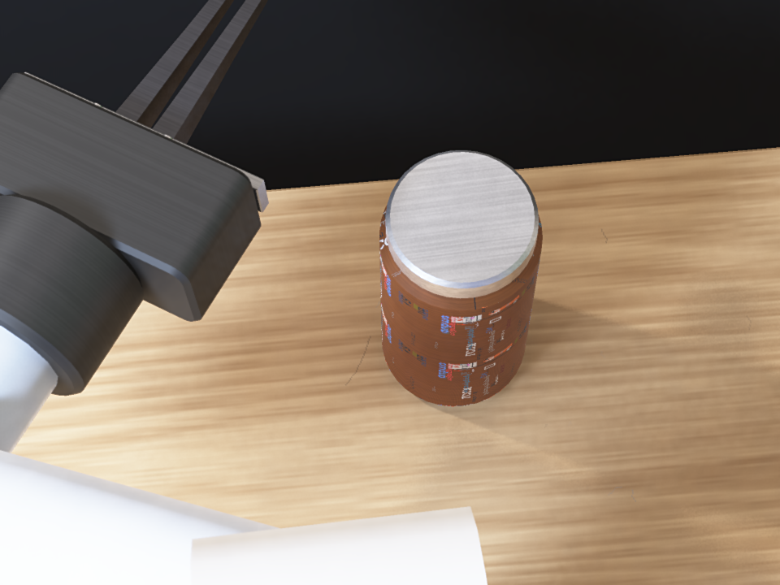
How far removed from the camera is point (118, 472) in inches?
38.07

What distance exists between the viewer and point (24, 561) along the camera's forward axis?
59.5 cm

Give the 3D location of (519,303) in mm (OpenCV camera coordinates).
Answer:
(60, 5, 880)

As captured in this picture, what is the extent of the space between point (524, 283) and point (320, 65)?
1.281 feet

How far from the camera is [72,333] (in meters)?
0.736

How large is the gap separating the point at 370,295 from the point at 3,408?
31.1cm

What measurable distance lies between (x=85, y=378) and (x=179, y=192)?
0.269 ft

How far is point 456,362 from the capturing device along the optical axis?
0.917 meters

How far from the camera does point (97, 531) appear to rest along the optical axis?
572 millimetres

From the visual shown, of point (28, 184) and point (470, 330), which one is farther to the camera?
point (470, 330)

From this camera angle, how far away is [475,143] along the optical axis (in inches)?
52.34

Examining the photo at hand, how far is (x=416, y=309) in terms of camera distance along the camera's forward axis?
87.2cm

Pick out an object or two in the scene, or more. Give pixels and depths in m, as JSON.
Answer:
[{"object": "jar", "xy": [457, 276], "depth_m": 0.842}]

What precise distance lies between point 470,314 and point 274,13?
0.354m

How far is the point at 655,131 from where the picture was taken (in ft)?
4.387

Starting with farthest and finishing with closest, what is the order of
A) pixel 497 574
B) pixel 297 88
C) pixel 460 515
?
1. pixel 297 88
2. pixel 497 574
3. pixel 460 515

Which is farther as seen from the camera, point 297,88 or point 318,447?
point 297,88

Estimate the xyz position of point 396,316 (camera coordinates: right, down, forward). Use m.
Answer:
(0.003, 0.011, 0.901)
